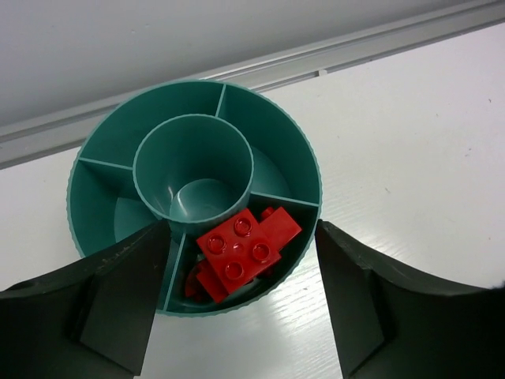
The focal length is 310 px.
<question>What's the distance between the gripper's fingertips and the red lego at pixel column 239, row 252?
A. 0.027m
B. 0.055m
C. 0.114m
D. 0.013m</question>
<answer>D</answer>
